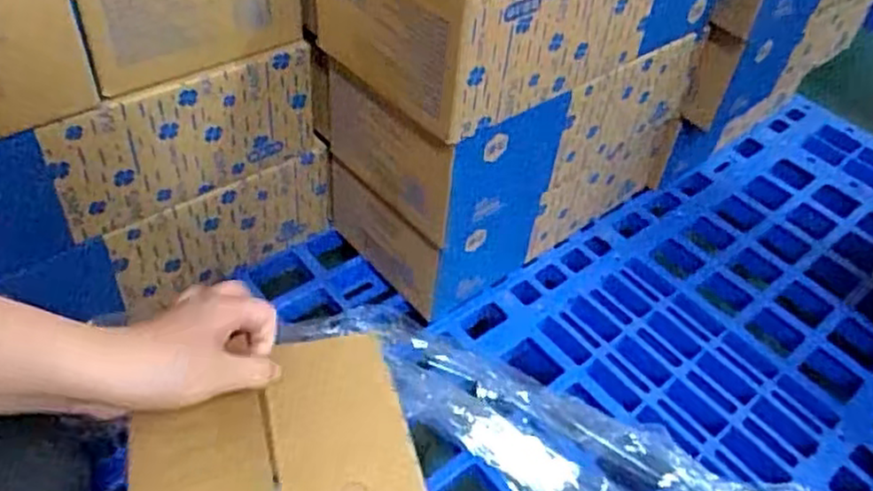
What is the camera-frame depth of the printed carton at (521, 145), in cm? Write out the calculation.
Edge pixels: (323, 131), (681, 104)
True size parallel to the image plane ≈ 34.7 cm
Size in pixels = √((681 - 323)² + (131 - 104)²) = 359 px
Focal length ≈ 700 px
Distance = focal length × true size / size in pixels = 700 × 34.7 / 359 = 67.7 cm
